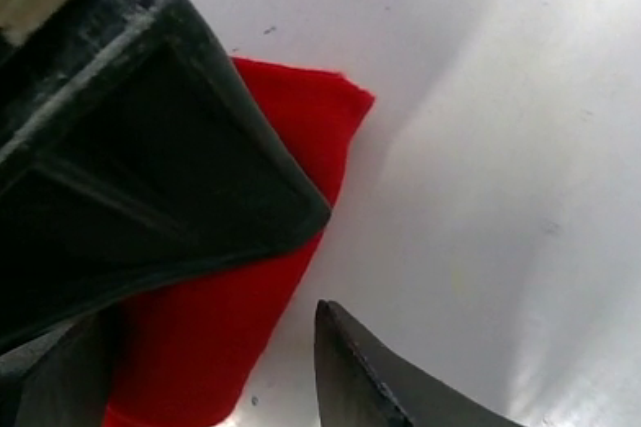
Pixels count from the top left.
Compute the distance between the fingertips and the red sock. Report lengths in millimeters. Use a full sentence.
The red sock is located 13 millimetres from the end effector's fingertips.
